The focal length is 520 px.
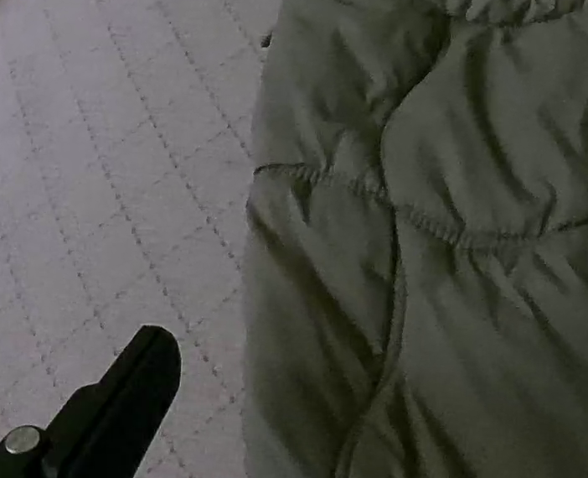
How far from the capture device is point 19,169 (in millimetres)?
265

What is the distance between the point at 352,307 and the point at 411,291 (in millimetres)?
18

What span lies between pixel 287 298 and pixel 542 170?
0.089 meters

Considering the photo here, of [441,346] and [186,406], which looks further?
[186,406]

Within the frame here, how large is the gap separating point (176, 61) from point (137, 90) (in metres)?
0.028

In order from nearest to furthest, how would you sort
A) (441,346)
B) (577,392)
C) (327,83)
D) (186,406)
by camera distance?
(577,392) → (441,346) → (327,83) → (186,406)

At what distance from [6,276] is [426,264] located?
0.218 meters

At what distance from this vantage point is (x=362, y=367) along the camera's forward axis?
148 millimetres

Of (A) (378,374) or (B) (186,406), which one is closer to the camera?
(A) (378,374)

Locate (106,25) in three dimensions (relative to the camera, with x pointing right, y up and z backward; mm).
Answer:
(-123, 128, -291)

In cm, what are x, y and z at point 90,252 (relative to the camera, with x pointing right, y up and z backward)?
(-10.3, -0.9, -24.7)

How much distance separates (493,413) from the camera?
0.134m

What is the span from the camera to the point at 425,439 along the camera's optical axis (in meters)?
0.140

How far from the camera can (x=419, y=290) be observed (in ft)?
0.488

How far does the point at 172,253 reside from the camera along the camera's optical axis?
9.65 inches

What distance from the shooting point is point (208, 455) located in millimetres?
214

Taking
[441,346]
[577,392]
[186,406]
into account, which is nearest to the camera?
[577,392]

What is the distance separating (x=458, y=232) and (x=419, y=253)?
0.013 metres

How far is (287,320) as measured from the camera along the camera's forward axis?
152mm

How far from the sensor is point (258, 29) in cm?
28.4

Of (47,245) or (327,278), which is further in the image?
(47,245)

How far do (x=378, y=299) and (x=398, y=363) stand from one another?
0.020 metres

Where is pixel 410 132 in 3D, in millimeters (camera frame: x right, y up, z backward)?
(37, 34, -161)
